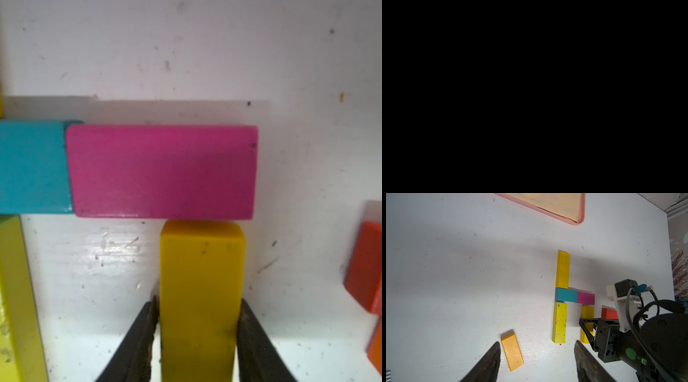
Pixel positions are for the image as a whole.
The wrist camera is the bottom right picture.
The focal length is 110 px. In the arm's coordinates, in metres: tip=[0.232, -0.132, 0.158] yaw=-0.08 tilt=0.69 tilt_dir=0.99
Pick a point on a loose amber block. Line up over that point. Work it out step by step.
Loose amber block: pixel (512, 352)
Spot straight below the gripper: (511, 319)
Error right in the picture: about 0.001 m
Error up in the picture: about -0.059 m
Picture right, in the arm's axes = (cos(yaw), sin(yaw)) = (cos(-0.08), sin(-0.08)) = (0.997, -0.080)
Picture up, in the arm's axes = (-sin(yaw), cos(yaw)) = (0.080, 0.997)
Move = error right * picture right + error up * picture up = 0.001 * (0.997, -0.080) + (-0.059) * (0.080, 0.997) = (-0.004, -0.059) m
Target = tip + move = (0.232, -0.132) + (-0.004, -0.059) = (0.228, -0.191) m
Length of the move = sqrt((-0.004)^2 + (-0.059)^2) = 0.059 m
Lined up to begin with (within 0.02 m)? 0.059 >= 0.02, so no
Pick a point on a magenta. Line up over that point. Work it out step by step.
Magenta: pixel (586, 298)
Spot straight below the gripper: (511, 319)
Error right in the picture: about 0.194 m
Error up in the picture: about 0.041 m
Picture right, in the arm's axes = (cos(yaw), sin(yaw)) = (cos(-0.08), sin(-0.08)) = (0.997, -0.080)
Picture up, in the arm's axes = (-sin(yaw), cos(yaw)) = (0.080, 0.997)
Move = error right * picture right + error up * picture up = 0.194 * (0.997, -0.080) + 0.041 * (0.080, 0.997) = (0.197, 0.025) m
Target = tip + move = (0.232, -0.132) + (0.197, 0.025) = (0.429, -0.107) m
Length of the move = sqrt(0.197^2 + 0.025^2) = 0.199 m
Lined up to begin with (within 0.02 m)? 0.199 >= 0.02, so no
